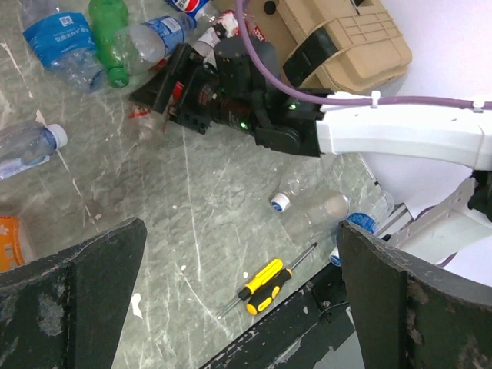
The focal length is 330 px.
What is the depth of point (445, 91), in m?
0.670
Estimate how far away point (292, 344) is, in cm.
54.5
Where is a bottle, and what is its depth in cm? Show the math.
Location: (56, 27)
Endpoints: (39, 58), (88, 26)
Apparent size = sqrt((88 - 39)^2 + (58 - 26)^2) = 59 px
Actual size ≈ 8.7 cm
Depth = focal length * actual size / apparent size = 330 * 8.7 / 59 = 48.7 cm
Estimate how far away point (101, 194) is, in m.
0.475
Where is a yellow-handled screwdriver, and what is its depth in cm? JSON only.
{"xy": [262, 297], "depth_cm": 51.8}
